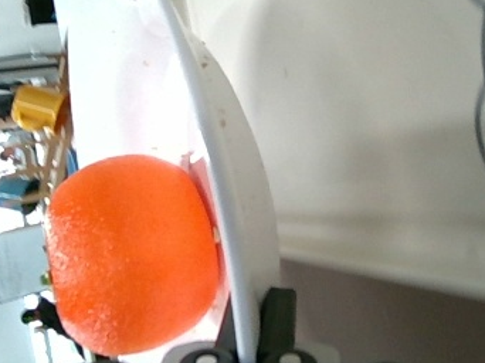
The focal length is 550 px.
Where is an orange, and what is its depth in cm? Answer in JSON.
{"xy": [129, 230], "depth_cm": 18.0}
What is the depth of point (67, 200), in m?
0.186
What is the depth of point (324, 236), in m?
0.253
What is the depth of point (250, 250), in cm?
14.4
